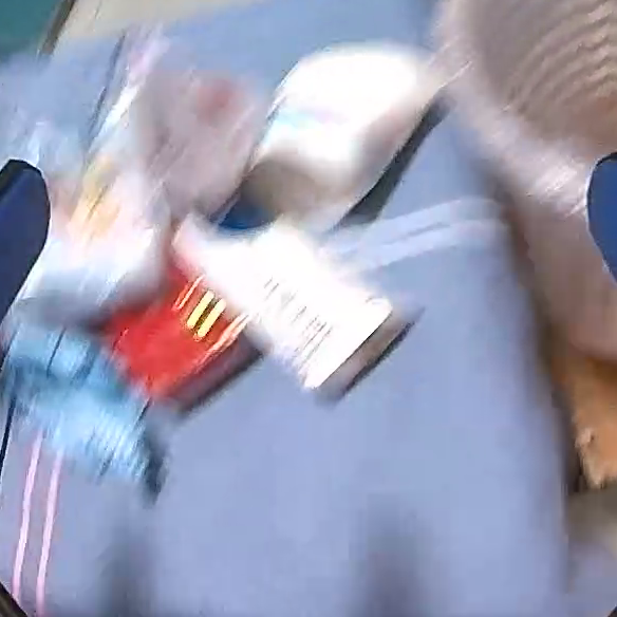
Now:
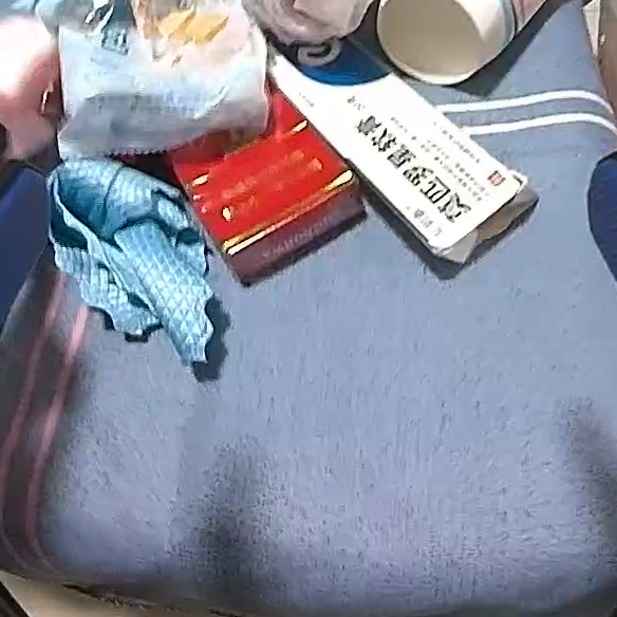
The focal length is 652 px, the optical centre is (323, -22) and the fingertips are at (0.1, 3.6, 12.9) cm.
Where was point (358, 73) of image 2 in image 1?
[251, 222]
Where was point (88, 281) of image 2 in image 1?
[54, 433]
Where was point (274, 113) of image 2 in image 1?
[177, 275]
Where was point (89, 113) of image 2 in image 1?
[28, 296]
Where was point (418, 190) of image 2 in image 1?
[300, 328]
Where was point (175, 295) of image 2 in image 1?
[115, 436]
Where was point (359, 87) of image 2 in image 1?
[252, 235]
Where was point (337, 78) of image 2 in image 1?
[232, 230]
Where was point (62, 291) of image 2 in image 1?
[38, 442]
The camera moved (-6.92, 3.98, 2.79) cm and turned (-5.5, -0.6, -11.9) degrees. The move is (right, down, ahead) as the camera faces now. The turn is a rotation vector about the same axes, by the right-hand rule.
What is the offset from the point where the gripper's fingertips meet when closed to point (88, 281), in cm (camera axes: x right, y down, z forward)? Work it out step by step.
In image 1: (54, 433)
Lens distortion: too large to triangulate
Depth ≈ 20.6 cm
Right of the camera ≈ -8.5 cm
Down from the camera ≈ 11.0 cm
From the fingertips = (right, down, depth) - fingertips = (-8.5, 11.0, 20.6) - (0.1, 3.6, 12.9) = (-8.6, 7.4, 7.7) cm
Between the fingers? no
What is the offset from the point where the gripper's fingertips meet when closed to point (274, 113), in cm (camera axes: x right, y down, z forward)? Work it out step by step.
In image 1: (177, 275)
Lens distortion: too large to triangulate
Depth ≈ 26.2 cm
Right of the camera = (x - centre x) · depth / focal length = (274 - 323) · 26.2 / 652 = -2.0 cm
Down from the camera = (y - centre y) · depth / focal length = (113 - (-22)) · 26.2 / 652 = 5.4 cm
From the fingertips = (right, down, depth) - fingertips = (-2.0, 5.4, 26.2) - (0.1, 3.6, 12.9) = (-2.1, 1.8, 13.3) cm
Between the fingers? no
